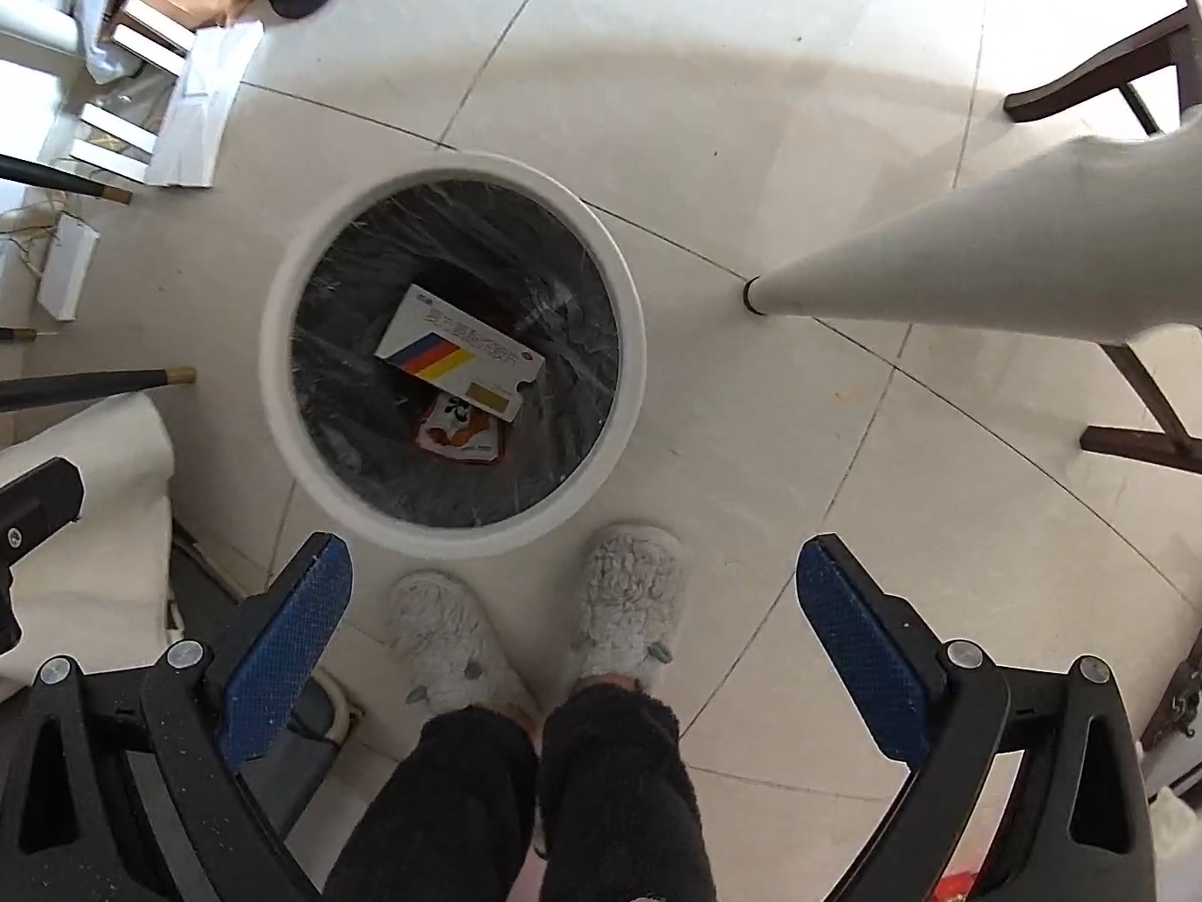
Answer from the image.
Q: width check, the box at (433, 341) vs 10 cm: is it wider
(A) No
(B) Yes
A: (A) No
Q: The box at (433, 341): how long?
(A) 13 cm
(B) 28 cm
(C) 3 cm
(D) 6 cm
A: (A) 13 cm
